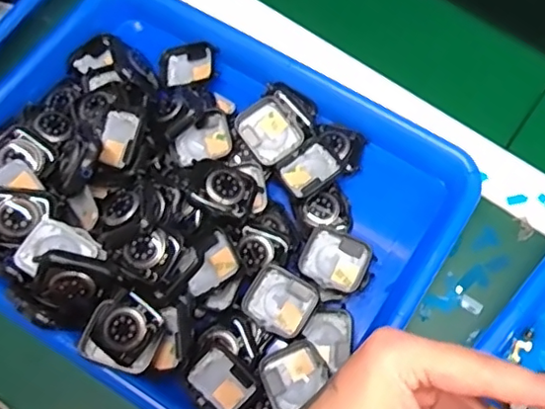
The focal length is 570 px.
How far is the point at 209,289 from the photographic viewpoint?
1.211 ft

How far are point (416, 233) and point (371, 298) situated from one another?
0.184 feet

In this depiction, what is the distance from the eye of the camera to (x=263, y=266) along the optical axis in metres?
0.373

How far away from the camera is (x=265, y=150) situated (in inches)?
16.05

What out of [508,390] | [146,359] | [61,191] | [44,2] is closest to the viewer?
[508,390]

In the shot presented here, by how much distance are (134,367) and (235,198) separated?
118 millimetres

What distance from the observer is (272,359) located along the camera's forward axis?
0.352m

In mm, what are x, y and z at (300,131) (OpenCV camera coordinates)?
(21, -51, 403)

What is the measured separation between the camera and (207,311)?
370mm

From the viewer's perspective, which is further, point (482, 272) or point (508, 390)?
point (482, 272)

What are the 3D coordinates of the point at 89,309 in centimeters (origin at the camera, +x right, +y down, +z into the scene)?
(-10.8, 6.3, 36.0)

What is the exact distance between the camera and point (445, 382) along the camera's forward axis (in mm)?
230

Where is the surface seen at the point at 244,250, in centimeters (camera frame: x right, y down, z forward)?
(-1.7, 3.0, 37.8)

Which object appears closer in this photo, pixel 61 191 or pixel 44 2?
pixel 61 191

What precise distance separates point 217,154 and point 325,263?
4.22 inches

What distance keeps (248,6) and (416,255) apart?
11.83 inches

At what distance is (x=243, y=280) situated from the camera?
14.41 inches

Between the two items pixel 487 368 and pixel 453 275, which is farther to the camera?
pixel 453 275

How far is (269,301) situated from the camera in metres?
0.370

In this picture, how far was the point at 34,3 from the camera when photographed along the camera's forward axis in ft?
1.565

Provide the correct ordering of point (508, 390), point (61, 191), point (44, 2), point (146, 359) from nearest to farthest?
1. point (508, 390)
2. point (146, 359)
3. point (61, 191)
4. point (44, 2)

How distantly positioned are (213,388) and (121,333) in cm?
6.4
